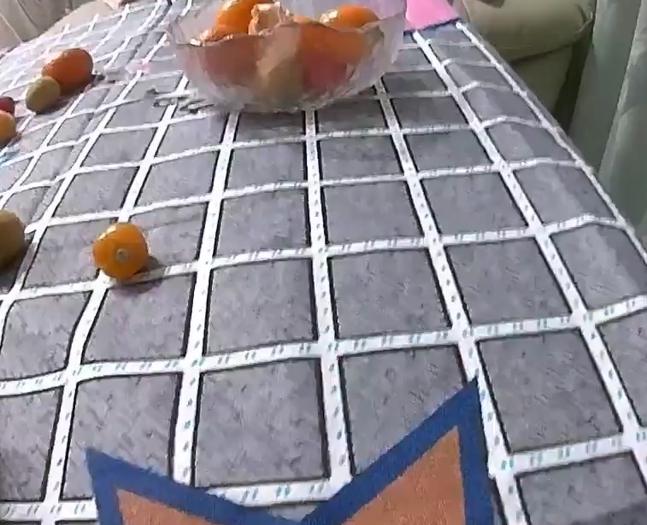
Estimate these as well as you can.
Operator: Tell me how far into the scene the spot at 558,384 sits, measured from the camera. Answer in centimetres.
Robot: 13.1 cm
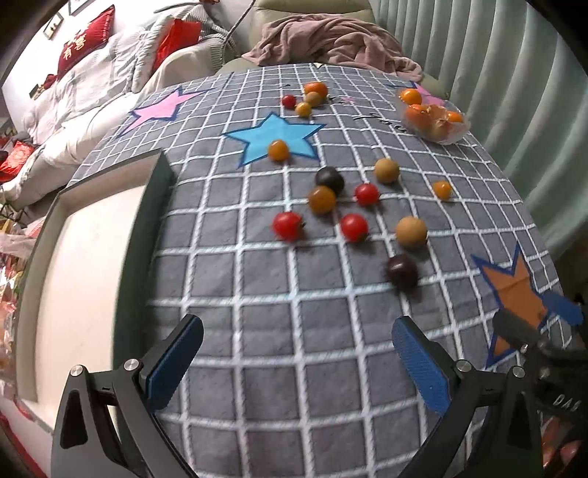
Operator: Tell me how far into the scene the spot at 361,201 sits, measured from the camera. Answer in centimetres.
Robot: 18.8 cm
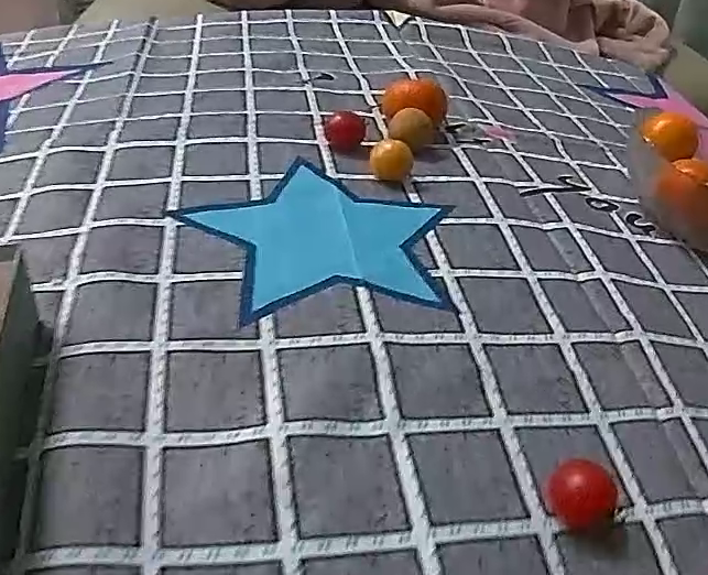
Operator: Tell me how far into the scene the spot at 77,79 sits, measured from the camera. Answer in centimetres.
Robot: 45.7 cm
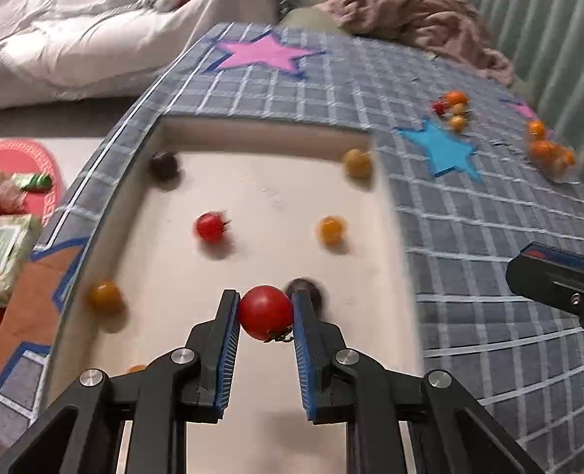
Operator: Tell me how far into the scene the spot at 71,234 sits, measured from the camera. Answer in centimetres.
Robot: 19.9 cm
